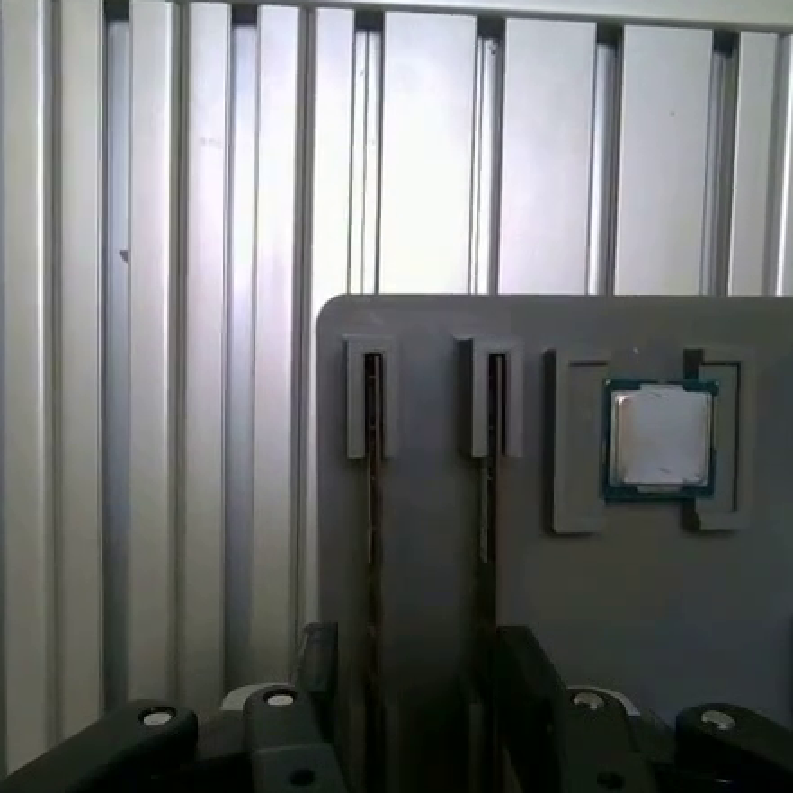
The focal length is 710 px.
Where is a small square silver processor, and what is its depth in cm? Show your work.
Position in the image: (660, 419)
Opposite edges: (658, 493), (661, 384)
Span in pixels = sqrt((661 - 658)^2 + (493 - 384)^2) = 109 px
Actual span: about 3.4 cm
Distance from the camera = focal length * actual span / span in pixels = 710 * 3.4 / 109 = 22.1 cm
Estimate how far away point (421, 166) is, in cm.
22.8
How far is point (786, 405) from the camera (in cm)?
23.2
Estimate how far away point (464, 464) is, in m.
0.226
